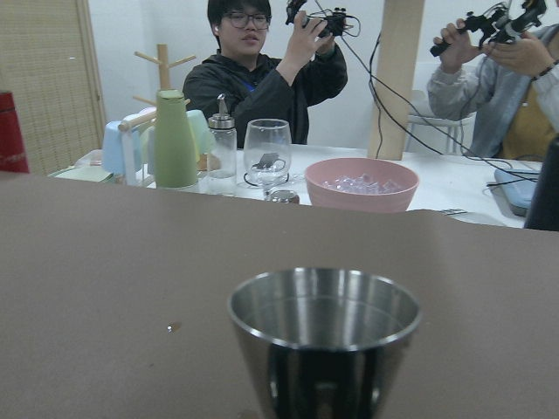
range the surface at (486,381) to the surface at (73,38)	78 inches
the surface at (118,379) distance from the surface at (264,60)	41 inches
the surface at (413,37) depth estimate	37 inches
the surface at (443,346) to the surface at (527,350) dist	3 inches
